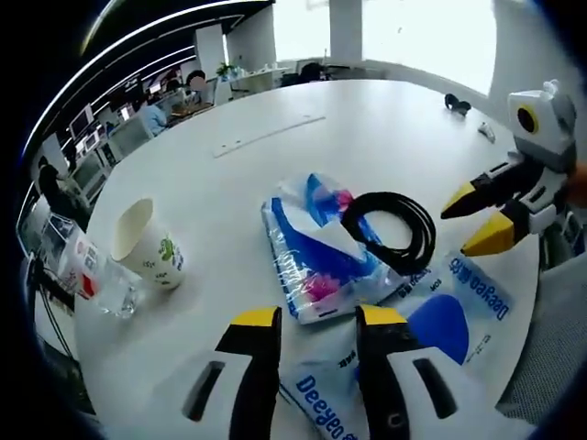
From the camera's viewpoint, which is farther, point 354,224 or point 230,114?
point 230,114

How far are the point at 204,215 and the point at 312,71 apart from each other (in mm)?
2491

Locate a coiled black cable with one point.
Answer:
(426,229)

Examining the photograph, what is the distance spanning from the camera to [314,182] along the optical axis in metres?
0.197

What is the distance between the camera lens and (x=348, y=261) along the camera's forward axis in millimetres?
134

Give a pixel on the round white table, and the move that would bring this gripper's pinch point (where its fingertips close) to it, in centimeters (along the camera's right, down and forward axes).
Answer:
(275,128), offset (-8.4, -27.9, 28.5)

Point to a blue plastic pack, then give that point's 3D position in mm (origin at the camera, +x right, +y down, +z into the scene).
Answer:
(316, 252), at (4, 21, 151)

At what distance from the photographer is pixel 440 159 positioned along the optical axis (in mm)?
310

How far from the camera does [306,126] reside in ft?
1.336

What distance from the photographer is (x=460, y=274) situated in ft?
0.502

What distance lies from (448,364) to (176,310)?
0.222 m

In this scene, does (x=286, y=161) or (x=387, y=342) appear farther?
(x=286, y=161)

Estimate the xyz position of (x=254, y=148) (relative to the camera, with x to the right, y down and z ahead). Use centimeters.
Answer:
(-11.3, -15.1, 34.7)

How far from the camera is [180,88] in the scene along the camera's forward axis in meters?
1.696

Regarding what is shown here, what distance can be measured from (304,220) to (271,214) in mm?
40

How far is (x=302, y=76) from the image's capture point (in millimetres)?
1891

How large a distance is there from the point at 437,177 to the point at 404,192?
0.300ft

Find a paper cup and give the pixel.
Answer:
(145, 252)

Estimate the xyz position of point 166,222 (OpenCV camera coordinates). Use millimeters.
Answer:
(-220, -6, 232)

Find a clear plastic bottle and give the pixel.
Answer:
[93,280]

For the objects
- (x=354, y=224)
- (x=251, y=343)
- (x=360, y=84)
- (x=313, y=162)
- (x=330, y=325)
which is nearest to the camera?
(x=251, y=343)

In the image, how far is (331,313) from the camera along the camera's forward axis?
0.431ft
